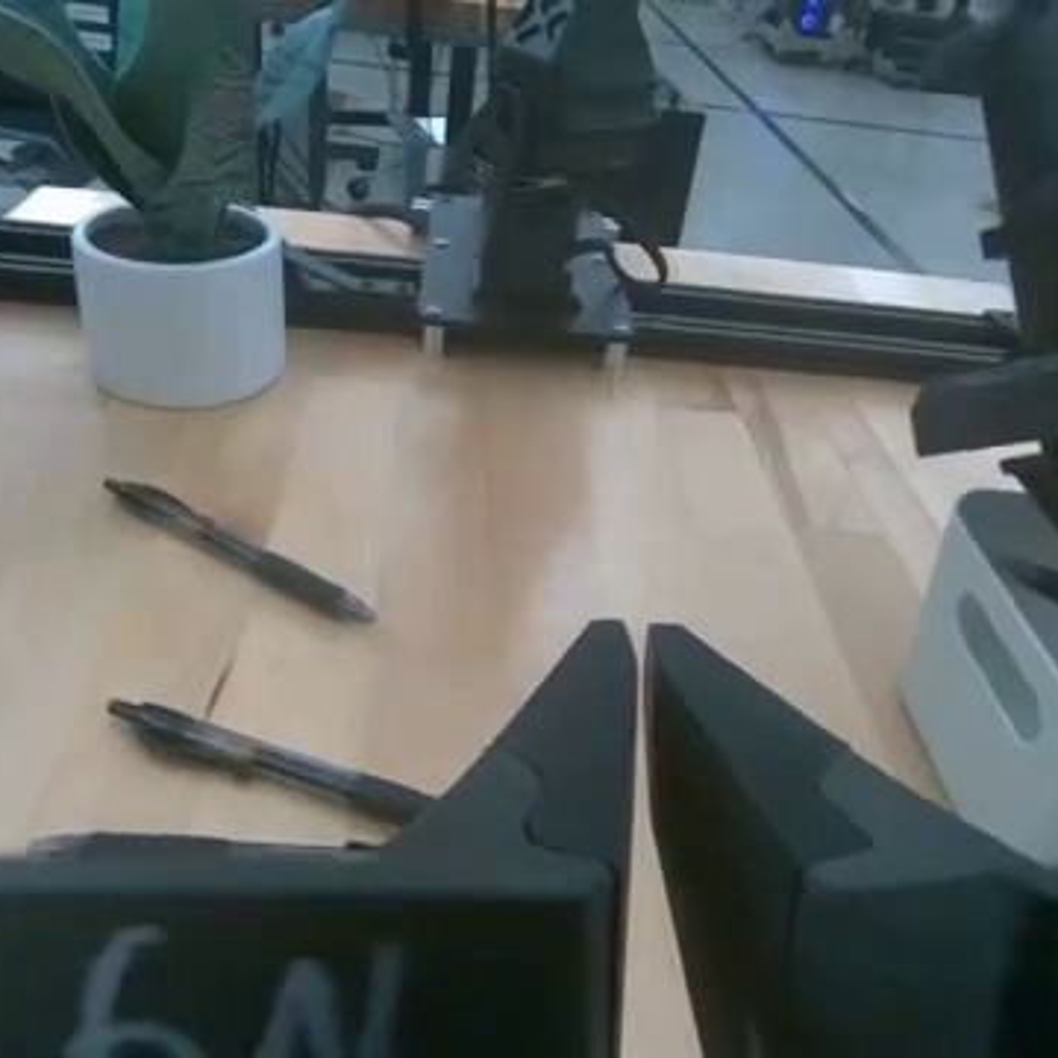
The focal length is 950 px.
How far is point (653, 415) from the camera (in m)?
0.526
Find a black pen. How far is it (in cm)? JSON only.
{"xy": [148, 501], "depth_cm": 40.0}
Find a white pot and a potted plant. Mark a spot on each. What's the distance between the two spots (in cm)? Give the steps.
White pot: at (180, 321), depth ≈ 44.5 cm
Potted plant: at (163, 119), depth ≈ 39.8 cm
Difference in the image plane ≈ 7.7 cm
Depth difference = 44.5 - 39.8 = 4.7 cm
Distance = √(difference in the image plane² + depth difference²) = √(7.7² + 4.7²) = 9.0 cm
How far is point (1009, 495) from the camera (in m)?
0.342
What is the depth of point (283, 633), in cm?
35.7
